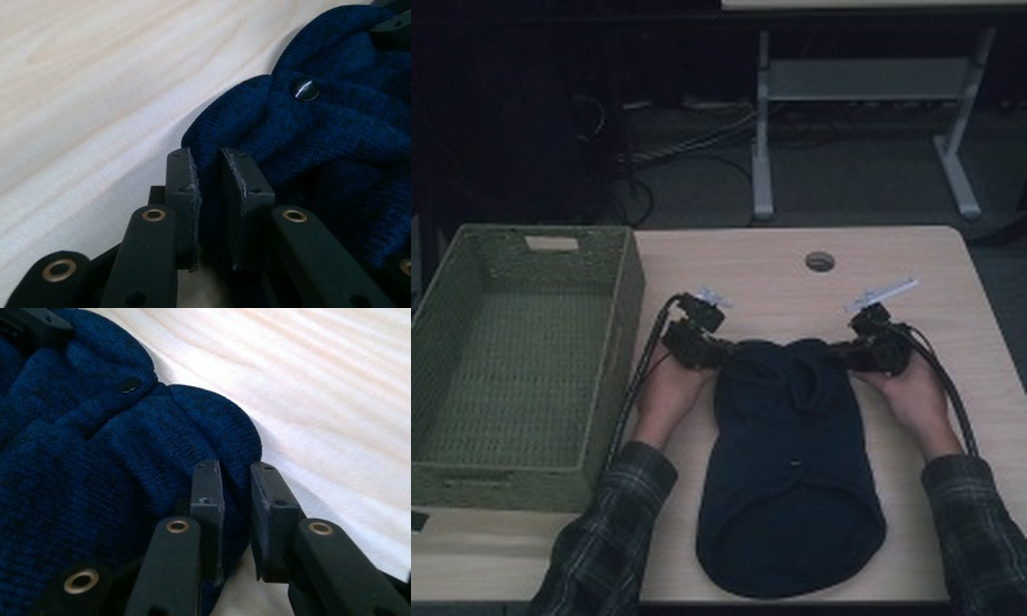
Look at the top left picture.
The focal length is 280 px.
Need the closer of the dark button near x=303, y=87 and point x=193, y=81 to the camera.
the dark button near x=303, y=87

Straight-line distance, point x=7, y=135 to the dark button near x=303, y=87?
approx. 0.127 m

Could you check which is nearer to the camera, point x=184, y=206 or point x=44, y=220?
point x=184, y=206

Check which of point x=123, y=168 and point x=153, y=226 is farther from the camera.
point x=123, y=168

Point x=226, y=81 — depth?
approx. 0.146 m

depth of point x=7, y=135
approx. 0.112 m

